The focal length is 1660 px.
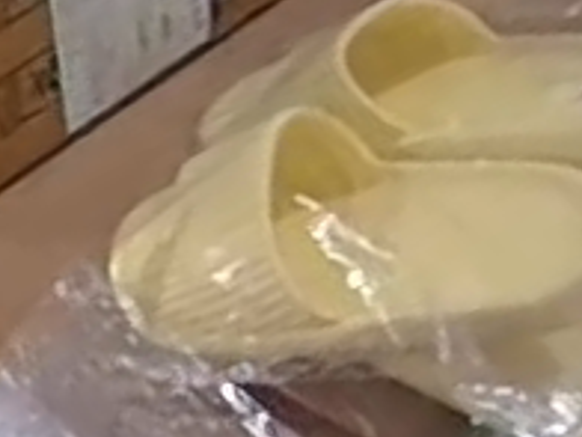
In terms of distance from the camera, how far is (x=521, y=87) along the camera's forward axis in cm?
77.0

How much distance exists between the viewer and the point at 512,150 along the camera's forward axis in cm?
76.2

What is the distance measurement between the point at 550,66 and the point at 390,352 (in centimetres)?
17.0

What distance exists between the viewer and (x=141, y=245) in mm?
751

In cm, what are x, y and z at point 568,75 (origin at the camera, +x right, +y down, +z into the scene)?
(12.4, -6.4, 76.4)

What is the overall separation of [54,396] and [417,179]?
18.2cm

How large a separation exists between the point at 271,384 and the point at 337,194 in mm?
94

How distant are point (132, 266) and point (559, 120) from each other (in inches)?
7.95

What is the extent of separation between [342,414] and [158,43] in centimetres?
25.7

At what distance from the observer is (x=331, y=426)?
695 millimetres

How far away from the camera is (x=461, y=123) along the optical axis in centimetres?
77.3

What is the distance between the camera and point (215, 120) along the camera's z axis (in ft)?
2.781

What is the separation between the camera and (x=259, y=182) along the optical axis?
701 millimetres

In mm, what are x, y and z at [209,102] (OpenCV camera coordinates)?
(-42, -60, 865)

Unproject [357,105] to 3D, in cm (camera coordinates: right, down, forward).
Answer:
(3.0, -5.1, 75.7)

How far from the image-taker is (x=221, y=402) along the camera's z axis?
26.16 inches

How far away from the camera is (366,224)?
0.739m
